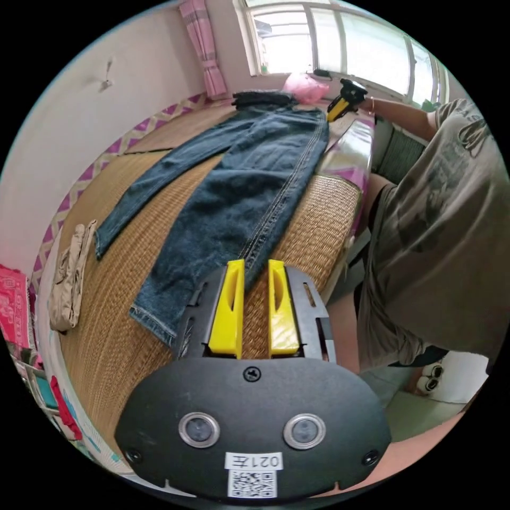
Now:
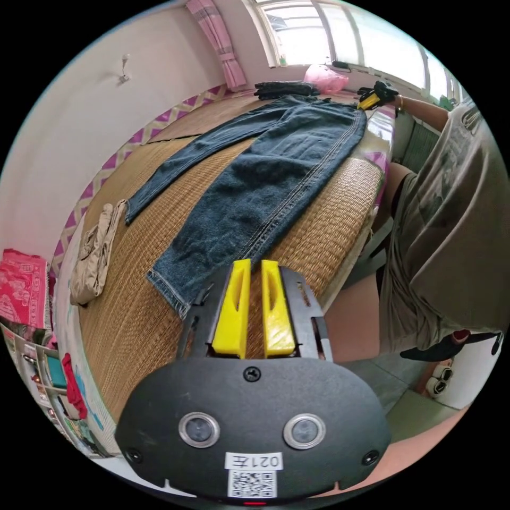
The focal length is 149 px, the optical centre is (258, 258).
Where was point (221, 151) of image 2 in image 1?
[189, 170]
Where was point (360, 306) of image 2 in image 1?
[338, 329]
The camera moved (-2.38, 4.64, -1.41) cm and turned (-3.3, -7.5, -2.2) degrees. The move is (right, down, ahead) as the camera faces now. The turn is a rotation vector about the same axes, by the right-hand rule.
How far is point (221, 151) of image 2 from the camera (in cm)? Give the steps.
Match in image 1: (189, 170)
Lens distortion: too large to triangulate
Depth ≈ 36.3 cm
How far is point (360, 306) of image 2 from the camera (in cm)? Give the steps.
Match in image 1: (338, 329)
Lens distortion: too large to triangulate
Depth ≈ 32.0 cm
